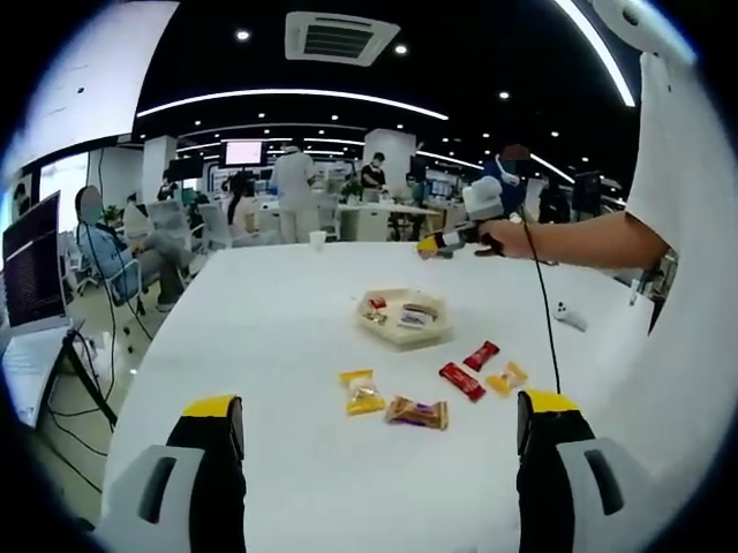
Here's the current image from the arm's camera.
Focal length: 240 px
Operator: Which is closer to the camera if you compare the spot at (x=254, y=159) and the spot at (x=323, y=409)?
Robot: spot at (x=323, y=409)
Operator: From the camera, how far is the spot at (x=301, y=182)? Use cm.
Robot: 216.3
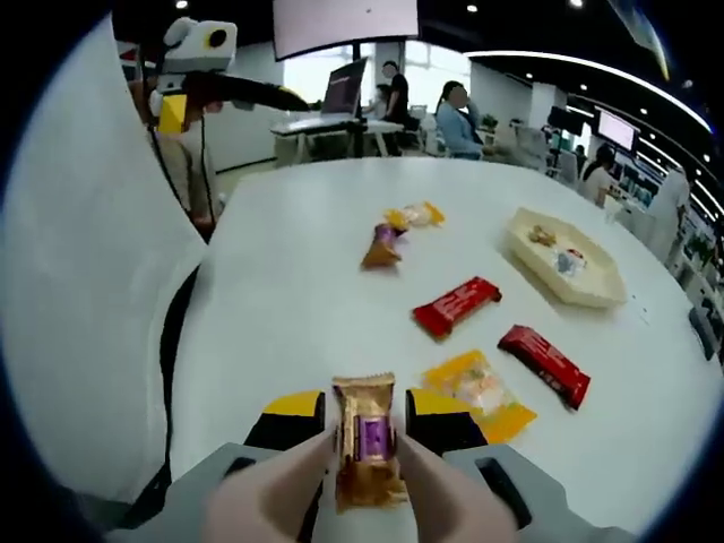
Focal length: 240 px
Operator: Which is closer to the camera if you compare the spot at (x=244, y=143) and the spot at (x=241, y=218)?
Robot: spot at (x=241, y=218)
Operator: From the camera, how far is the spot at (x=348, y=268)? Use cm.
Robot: 24.1
